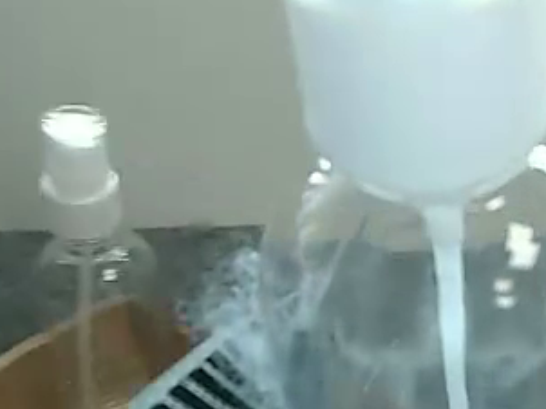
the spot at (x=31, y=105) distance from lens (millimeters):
431
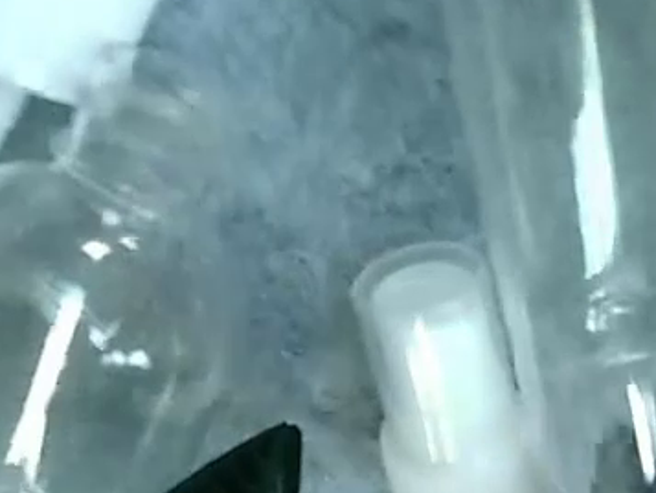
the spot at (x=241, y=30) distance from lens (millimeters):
112
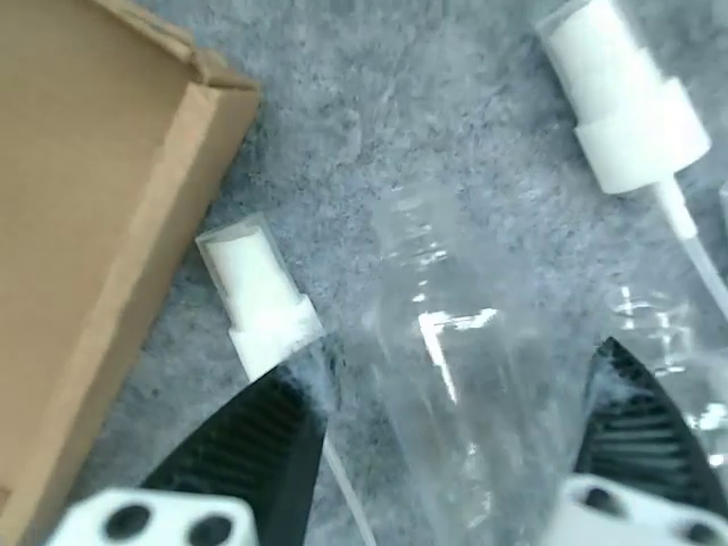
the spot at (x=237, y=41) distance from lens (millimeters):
122
